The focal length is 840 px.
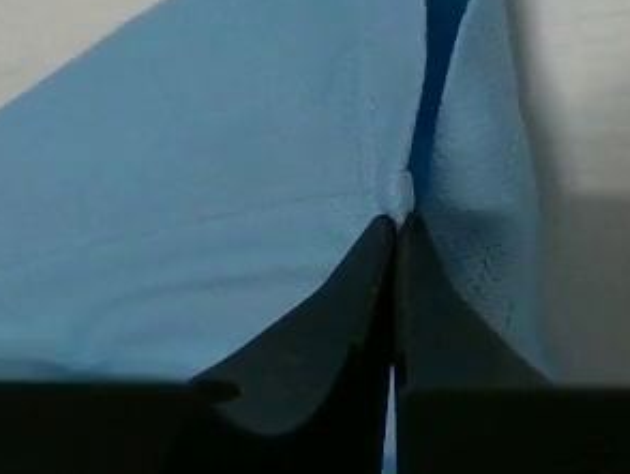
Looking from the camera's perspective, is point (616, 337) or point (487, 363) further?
point (616, 337)

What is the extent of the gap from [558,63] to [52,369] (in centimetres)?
17.5

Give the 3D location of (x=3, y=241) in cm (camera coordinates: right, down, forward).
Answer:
(-8.8, 0.0, 25.7)

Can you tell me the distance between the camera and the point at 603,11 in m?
0.143

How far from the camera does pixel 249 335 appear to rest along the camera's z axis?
0.699ft

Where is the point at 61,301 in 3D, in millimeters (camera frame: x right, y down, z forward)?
(-69, 17, 247)

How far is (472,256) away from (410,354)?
79 millimetres

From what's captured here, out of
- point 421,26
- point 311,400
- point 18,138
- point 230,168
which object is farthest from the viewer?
point 18,138

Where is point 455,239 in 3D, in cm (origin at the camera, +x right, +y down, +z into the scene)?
(2.8, 0.0, 16.4)

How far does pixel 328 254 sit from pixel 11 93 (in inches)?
4.38

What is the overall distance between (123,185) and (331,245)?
63 mm

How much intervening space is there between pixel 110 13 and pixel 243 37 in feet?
0.146

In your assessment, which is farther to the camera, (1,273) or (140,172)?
(1,273)

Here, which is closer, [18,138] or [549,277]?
[549,277]

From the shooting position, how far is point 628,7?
140 millimetres

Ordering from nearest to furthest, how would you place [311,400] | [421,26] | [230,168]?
[311,400]
[421,26]
[230,168]

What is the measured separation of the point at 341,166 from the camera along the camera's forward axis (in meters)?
0.180

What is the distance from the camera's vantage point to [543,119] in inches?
6.17

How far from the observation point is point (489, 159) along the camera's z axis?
157 mm

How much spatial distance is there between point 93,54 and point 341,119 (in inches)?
3.00

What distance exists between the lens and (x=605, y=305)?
163 mm

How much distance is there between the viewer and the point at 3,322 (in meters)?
0.265

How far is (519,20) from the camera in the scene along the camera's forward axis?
15.2cm
